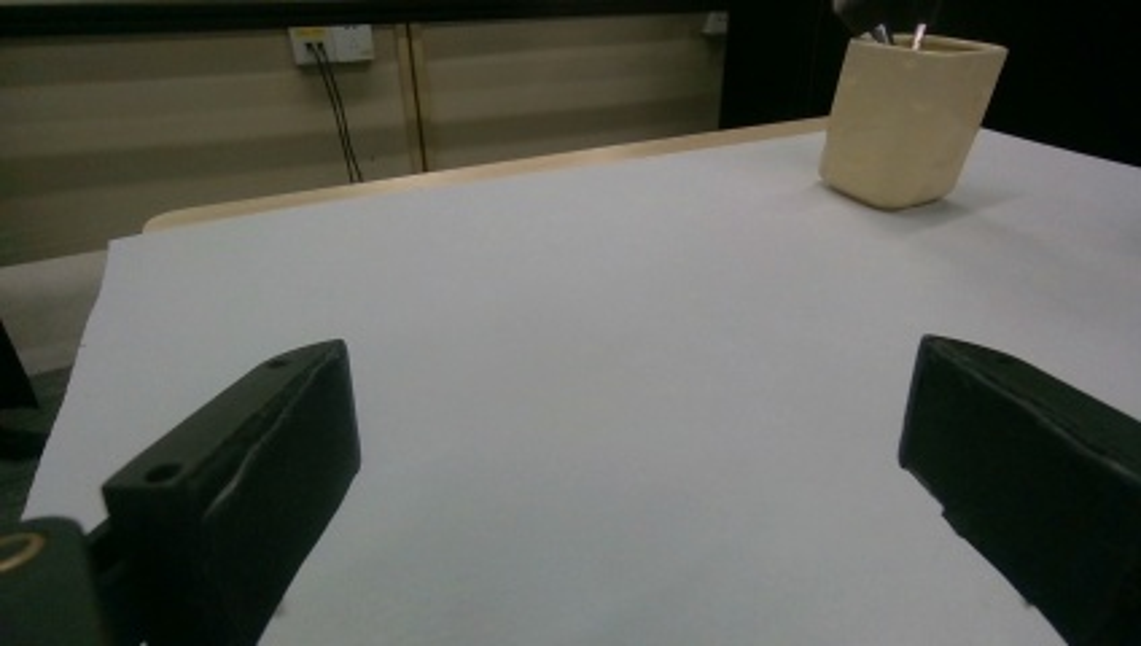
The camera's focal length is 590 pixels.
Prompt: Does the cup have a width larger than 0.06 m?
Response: Yes

